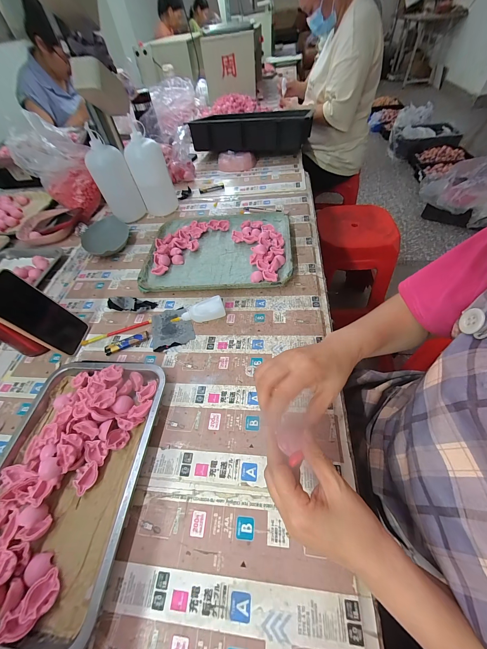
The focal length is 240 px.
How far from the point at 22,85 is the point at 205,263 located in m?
1.476

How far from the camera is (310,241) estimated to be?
577mm

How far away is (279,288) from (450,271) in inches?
10.93

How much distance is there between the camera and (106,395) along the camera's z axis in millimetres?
365

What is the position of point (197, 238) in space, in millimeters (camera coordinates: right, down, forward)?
(-117, -222, 622)

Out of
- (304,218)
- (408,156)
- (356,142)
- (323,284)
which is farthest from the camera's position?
(408,156)

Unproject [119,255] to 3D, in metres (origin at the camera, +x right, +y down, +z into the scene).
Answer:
(-0.322, -0.178, 0.628)

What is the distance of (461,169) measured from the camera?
1.484 metres

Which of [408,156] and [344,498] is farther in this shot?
[408,156]

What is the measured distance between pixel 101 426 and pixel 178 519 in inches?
6.30

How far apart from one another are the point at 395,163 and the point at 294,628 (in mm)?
2688

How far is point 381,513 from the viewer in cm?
32.1

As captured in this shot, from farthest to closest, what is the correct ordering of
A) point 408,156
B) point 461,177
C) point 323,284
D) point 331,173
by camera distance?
point 408,156 > point 461,177 > point 331,173 > point 323,284

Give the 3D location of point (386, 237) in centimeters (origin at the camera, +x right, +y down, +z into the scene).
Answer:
(52.0, -31.7, 88.3)

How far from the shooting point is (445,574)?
0.203 metres

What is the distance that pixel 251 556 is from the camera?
26.2cm

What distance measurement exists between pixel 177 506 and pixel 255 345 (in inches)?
9.75

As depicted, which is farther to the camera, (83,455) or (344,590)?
(83,455)

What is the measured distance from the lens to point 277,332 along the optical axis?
43.5 cm

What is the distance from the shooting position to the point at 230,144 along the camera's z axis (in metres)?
0.872

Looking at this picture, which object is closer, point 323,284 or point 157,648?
point 157,648

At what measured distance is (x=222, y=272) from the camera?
0.544 m

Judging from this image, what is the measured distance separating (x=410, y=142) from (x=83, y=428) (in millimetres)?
2747
